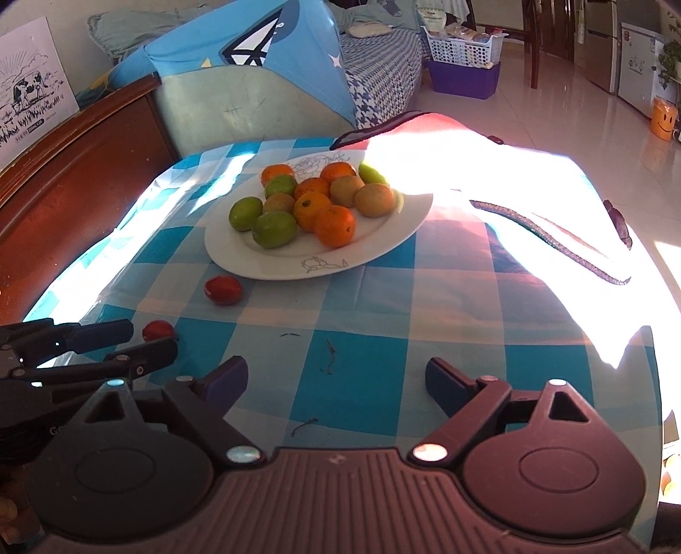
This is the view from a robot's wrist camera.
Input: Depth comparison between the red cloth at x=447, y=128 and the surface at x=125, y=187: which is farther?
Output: The surface at x=125, y=187
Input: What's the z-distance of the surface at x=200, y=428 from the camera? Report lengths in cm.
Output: Approximately 6.4 cm
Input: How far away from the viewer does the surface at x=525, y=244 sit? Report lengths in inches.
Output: Approximately 8.3 in
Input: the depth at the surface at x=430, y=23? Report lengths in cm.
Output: Approximately 117.1 cm
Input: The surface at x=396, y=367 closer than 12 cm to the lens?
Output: No
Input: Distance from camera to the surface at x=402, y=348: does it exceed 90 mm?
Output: Yes
